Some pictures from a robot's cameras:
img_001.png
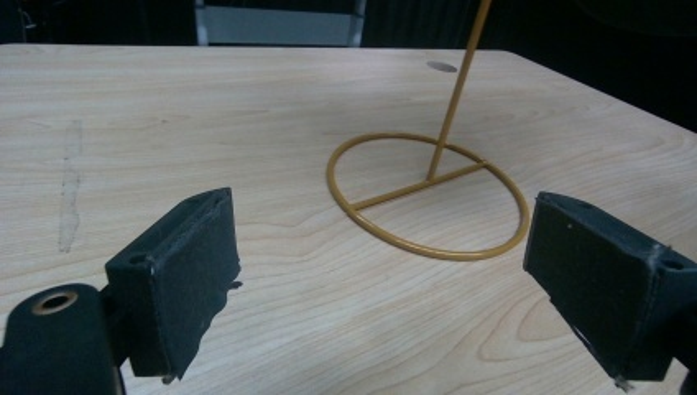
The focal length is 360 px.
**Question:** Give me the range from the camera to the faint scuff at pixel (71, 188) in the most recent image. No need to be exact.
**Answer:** About 22 centimeters

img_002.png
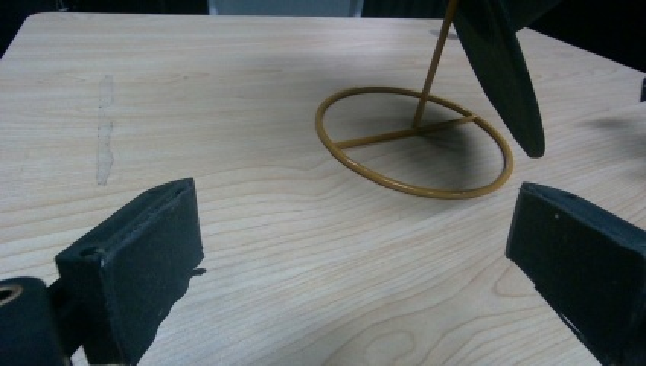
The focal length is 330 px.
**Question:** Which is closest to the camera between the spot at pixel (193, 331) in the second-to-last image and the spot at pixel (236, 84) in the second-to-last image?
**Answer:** The spot at pixel (193, 331) in the second-to-last image

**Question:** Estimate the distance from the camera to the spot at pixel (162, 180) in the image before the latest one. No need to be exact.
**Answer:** About 24 centimeters

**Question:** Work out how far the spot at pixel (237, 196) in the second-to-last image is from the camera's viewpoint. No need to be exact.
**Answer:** About 24 centimeters

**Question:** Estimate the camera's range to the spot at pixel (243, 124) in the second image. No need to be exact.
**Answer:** About 25 centimeters

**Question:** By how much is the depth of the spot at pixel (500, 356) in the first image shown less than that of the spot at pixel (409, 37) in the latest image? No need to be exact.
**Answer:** 32 centimeters

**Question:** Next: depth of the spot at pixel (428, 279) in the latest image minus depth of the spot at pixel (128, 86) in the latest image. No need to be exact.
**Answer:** About -11 centimeters

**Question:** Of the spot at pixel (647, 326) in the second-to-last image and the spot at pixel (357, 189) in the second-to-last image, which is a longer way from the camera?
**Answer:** The spot at pixel (357, 189) in the second-to-last image

